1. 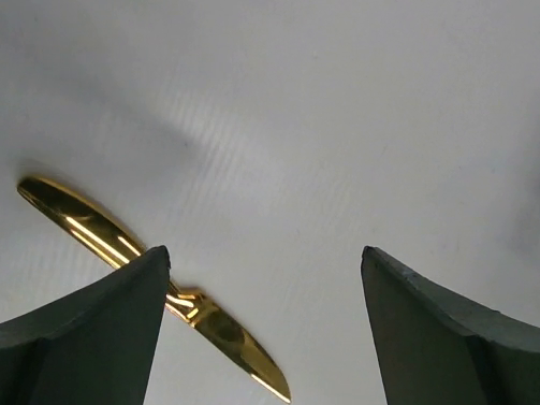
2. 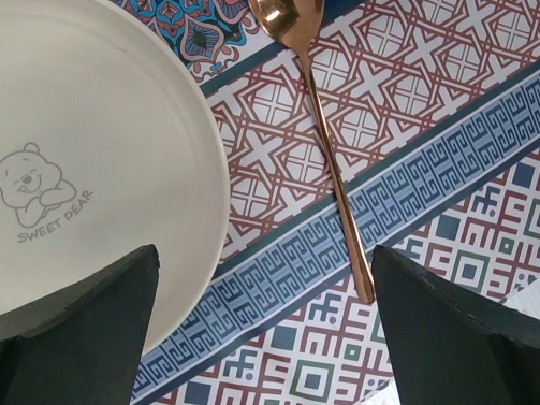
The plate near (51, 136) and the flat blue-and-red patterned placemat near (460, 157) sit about 234 millimeters from each other.
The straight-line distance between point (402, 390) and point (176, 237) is 147 millimeters.
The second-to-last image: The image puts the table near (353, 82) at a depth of 235 millimeters.
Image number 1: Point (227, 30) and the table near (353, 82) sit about 77 millimeters from each other.
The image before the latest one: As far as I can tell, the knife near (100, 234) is 192 millimeters from the camera.
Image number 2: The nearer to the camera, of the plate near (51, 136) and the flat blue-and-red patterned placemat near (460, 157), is the plate.
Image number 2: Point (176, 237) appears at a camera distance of 229 millimeters.
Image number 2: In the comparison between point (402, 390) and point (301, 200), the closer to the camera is point (402, 390).
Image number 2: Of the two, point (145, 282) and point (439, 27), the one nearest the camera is point (145, 282).
